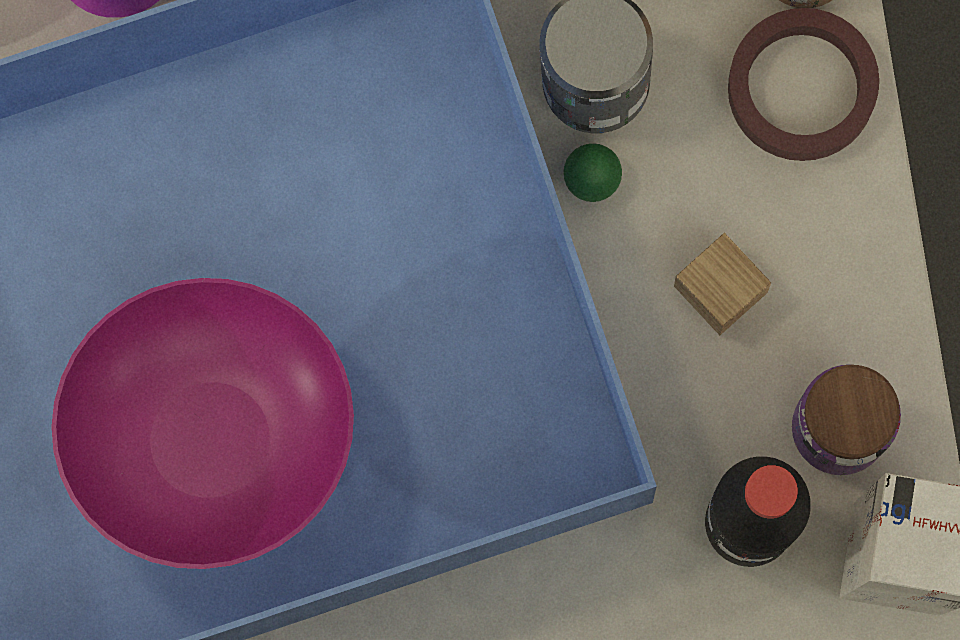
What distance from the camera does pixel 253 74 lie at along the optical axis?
1877 mm

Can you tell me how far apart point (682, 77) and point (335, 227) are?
260 millimetres

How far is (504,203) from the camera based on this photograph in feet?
6.088

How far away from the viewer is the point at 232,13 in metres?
1.818

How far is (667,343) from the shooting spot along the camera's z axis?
6.034 ft

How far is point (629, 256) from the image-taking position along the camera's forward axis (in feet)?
6.067

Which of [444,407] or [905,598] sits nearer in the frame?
[905,598]

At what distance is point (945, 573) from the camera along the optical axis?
5.267 ft

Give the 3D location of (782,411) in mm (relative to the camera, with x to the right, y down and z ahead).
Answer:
(204, 62, 1829)

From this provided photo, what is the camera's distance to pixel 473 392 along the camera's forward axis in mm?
1836

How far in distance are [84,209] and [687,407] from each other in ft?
1.431

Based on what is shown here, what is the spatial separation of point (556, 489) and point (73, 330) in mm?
348

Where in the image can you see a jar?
(846, 419)

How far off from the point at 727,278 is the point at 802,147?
108 mm

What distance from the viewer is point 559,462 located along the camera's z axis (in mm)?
1827

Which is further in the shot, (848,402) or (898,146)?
(898,146)

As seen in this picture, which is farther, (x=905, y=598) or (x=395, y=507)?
(x=395, y=507)

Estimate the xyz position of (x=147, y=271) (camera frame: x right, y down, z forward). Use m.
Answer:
(-0.228, -0.033, 1.859)
